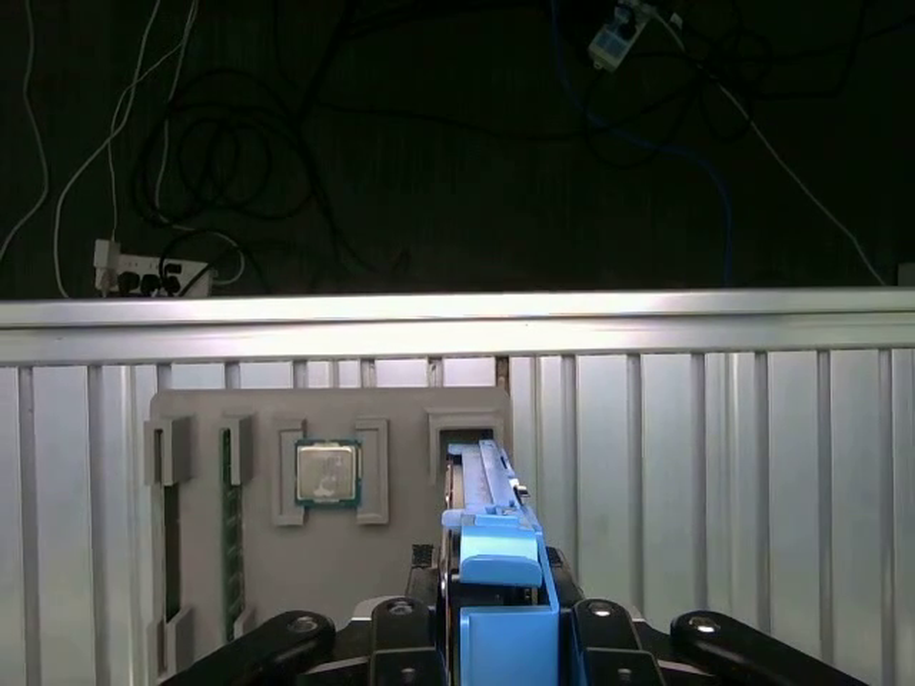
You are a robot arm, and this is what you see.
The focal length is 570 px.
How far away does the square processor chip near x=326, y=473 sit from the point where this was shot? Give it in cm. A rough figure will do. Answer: The square processor chip near x=326, y=473 sits 31 cm from the camera.
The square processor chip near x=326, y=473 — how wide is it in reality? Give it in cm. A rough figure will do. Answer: The real-world width of the square processor chip near x=326, y=473 is close to 4 cm.
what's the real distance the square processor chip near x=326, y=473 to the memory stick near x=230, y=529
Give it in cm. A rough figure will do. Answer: The 3D distance between the square processor chip near x=326, y=473 and the memory stick near x=230, y=529 comes to 6 cm.
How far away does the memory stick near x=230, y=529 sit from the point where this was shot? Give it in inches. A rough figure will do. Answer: The depth of the memory stick near x=230, y=529 is 12 in.
